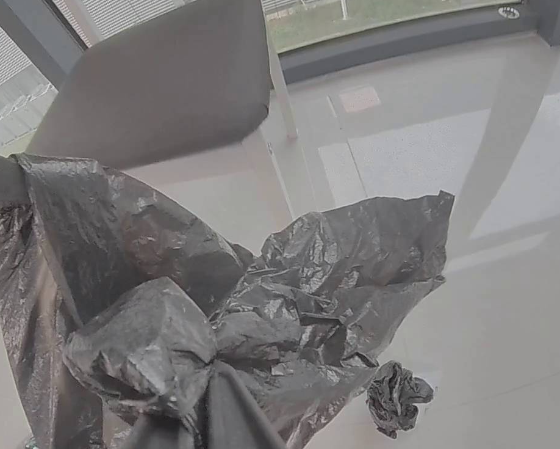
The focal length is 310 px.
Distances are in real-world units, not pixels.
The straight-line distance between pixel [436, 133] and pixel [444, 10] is 464 mm.
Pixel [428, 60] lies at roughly 774 mm from the camera.
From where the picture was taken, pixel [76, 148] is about 311 mm away.
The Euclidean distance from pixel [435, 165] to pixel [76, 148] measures 670 mm.
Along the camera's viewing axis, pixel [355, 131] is 748 mm out.
